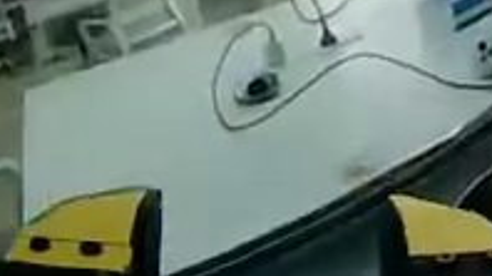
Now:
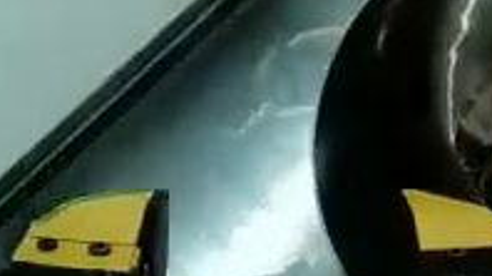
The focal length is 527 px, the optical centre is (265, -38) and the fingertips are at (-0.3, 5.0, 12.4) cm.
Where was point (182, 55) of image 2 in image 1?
[330, 228]
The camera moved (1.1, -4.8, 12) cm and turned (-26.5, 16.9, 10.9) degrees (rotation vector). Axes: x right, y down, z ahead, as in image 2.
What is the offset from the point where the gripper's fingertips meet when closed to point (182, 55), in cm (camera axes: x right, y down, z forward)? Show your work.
In image 1: (330, 228)
Lens distortion: too large to triangulate
Depth ≈ 34.0 cm
Right of the camera = (x - centre x) × depth / focal length = (182 - 265) × 34.0 / 527 = -5.4 cm
Down from the camera = (y - centre y) × depth / focal length = (55 - (-38)) × 34.0 / 527 = 6.0 cm
Offset = (right, down, depth) - fingertips = (-5.4, 6.0, 34.0) - (-0.3, 5.0, 12.4) = (-5.1, 1.0, 21.6) cm
Between the fingers? no
